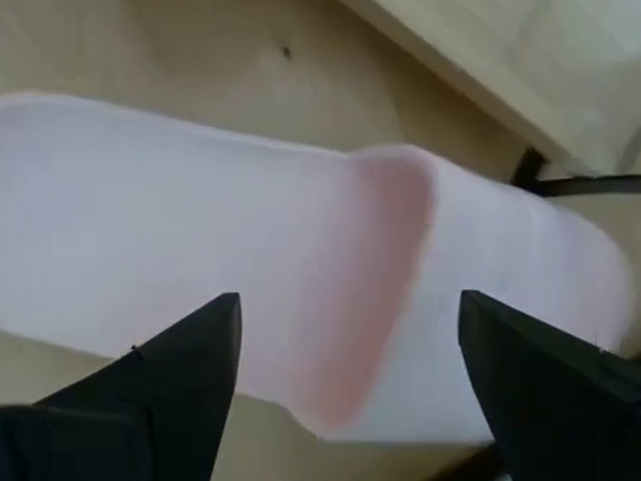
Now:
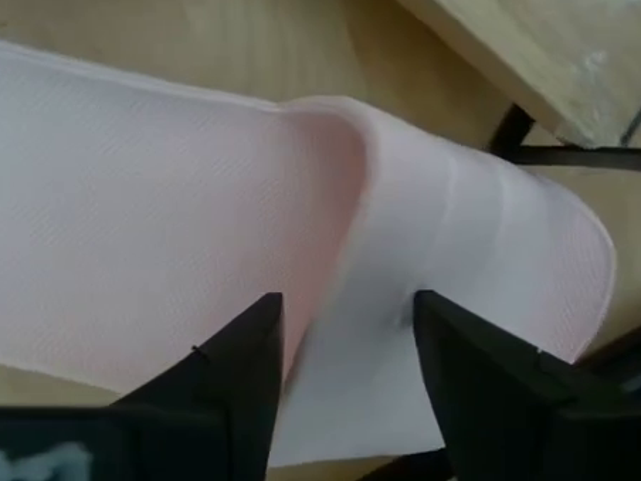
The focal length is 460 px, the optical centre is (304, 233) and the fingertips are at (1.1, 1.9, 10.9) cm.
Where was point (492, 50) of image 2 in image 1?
[508, 103]
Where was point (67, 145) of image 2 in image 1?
[180, 187]
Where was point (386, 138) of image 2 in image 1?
[442, 176]
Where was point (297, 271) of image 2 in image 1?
[371, 289]
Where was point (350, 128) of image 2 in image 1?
[413, 169]
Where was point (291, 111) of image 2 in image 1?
[354, 158]
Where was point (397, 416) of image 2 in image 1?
[457, 401]
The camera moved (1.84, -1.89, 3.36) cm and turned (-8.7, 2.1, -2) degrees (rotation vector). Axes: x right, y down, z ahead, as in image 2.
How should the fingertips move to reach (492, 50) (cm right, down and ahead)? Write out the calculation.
Match in image 1: (508, 103)
Lens distortion: small
With the camera's turn undone = (508, 103) rotated by (8.7, -2.1, 2) degrees = (505, 34)
Parallax in y = 34 - 50 = -16 px
Pixels from centre = 34 - 233 = -199 px
Depth = (focal length * move down - pixels from centre * move ahead) / parallax = (460 * (-1.89) - (-199) * 3.36) / (-16) = (-869.4 - (-668.64)) / (-16) = -200.76 / (-16) = 12.5 cm
Right of the camera = (x - centre x) * depth / focal length = (492 - 304) * 12.5 / 460 = 5.1 cm
Down from the camera = (y - centre y) * depth / focal length = (50 - 233) * 12.5 / 460 = -5.0 cm
From the fingertips = (right, down, depth) - fingertips = (5.1, -5.0, 12.5) - (1.1, 1.9, 10.9) = (4.0, -6.9, 1.6) cm
Between the fingers? no
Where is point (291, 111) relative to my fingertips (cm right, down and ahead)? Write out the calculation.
Match in image 1: (354, 158)
Lens distortion: small
With the camera's turn undone = (354, 158) rotated by (8.7, -2.1, 2) degrees = (342, 86)
Parallax in x = 342 - 291 = 51 px
Pixels from centre = 342 - 304 = 38 px
Depth = (focal length * move right - pixels from centre * move ahead) / parallax = (460 * 1.84 - 38 * 3.36) / 51 = (846.4 - 127.68) / 51 = 718.72 / 51 = 14.1 cm
Right of the camera = (x - centre x) * depth / focal length = (291 - 304) * 14.1 / 460 = -0.4 cm
Down from the camera = (y - centre y) * depth / focal length = (111 - 233) * 14.1 / 460 = -3.7 cm
From the fingertips = (right, down, depth) - fingertips = (-0.4, -3.7, 14.1) - (1.1, 1.9, 10.9) = (-1.5, -5.6, 3.2) cm
Between the fingers? no
